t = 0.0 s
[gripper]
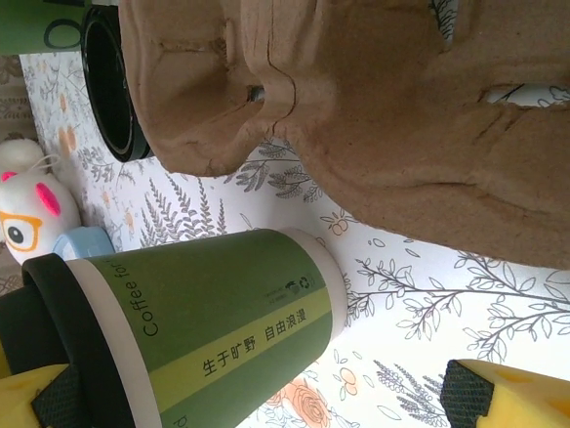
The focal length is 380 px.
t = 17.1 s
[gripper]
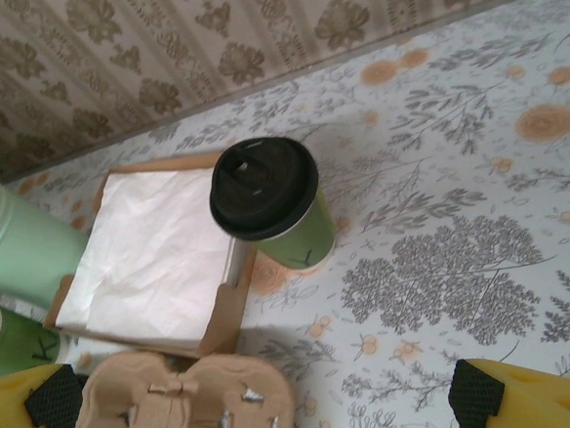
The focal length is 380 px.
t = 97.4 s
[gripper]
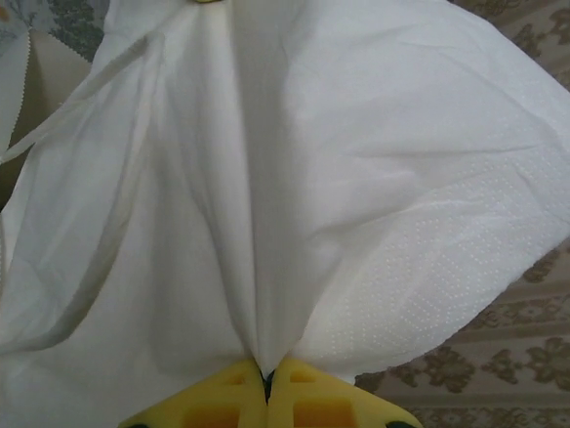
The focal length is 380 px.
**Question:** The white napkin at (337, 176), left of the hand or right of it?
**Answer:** Right.

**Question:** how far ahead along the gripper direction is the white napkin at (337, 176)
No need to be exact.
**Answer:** Approximately 1 in.

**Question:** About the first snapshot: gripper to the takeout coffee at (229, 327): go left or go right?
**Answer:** Left.

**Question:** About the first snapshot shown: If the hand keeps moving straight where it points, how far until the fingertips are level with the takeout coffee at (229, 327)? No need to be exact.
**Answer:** Approximately 1 in.

